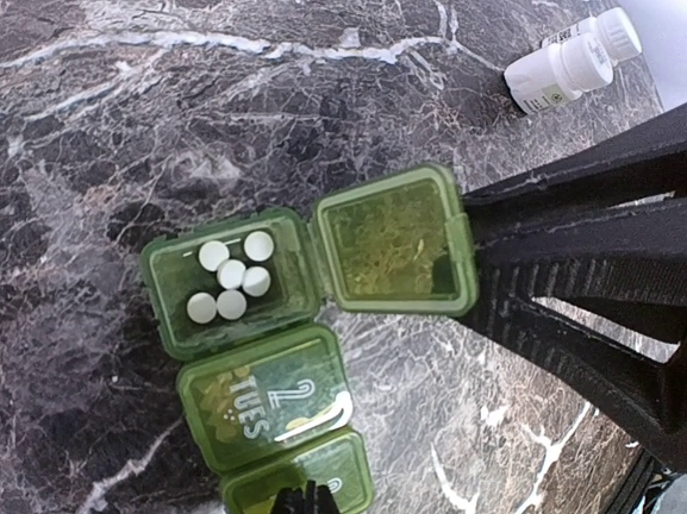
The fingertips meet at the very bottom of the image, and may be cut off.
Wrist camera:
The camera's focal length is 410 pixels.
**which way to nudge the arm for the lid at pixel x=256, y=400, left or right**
left

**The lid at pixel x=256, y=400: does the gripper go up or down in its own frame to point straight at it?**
up

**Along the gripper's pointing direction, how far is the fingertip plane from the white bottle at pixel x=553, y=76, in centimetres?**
10.9 centimetres

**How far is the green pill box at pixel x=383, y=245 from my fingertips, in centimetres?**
6.5 centimetres

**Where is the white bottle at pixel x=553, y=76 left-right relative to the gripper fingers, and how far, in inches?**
right by 4.5 inches

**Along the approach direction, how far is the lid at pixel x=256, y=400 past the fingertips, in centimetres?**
1.1 centimetres

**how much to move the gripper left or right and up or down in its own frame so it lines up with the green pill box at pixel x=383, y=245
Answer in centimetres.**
right by 1.7 centimetres, then up by 5.9 centimetres

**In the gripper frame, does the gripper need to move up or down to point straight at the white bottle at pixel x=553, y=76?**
up

